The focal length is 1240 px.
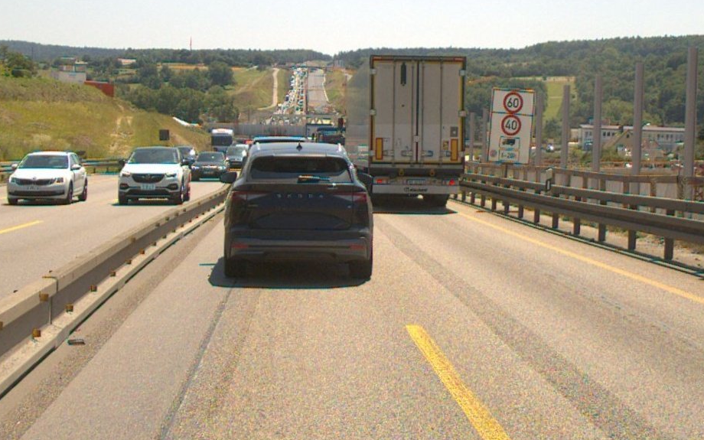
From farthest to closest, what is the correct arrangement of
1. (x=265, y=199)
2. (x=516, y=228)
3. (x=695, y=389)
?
1. (x=516, y=228)
2. (x=265, y=199)
3. (x=695, y=389)

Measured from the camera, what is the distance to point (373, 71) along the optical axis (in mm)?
32717

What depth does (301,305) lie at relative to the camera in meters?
12.4

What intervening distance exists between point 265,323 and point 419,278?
14.3ft

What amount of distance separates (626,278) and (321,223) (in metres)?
4.12

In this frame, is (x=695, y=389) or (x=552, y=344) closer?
(x=695, y=389)

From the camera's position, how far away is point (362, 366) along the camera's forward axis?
8995mm

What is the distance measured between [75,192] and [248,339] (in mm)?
26735

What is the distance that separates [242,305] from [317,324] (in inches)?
54.9

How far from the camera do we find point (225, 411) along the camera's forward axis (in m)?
7.40

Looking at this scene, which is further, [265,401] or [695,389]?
[695,389]

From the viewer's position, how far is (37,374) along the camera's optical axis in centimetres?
845

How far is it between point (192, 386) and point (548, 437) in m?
2.49

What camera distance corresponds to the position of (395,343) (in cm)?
1016

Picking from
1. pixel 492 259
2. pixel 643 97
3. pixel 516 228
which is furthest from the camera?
pixel 643 97

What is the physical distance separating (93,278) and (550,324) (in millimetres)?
4378

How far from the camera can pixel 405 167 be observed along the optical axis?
33.0 meters

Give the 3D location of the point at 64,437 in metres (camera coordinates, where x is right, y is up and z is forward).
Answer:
(-1.59, -1.14, 6.85)

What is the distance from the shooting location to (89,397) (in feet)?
25.2

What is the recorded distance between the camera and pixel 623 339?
1044cm

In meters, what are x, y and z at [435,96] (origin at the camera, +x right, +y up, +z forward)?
(2.25, 3.14, 32.95)

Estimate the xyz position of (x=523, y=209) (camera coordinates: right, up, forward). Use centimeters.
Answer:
(470, 28, 3396)

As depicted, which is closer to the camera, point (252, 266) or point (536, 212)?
point (252, 266)
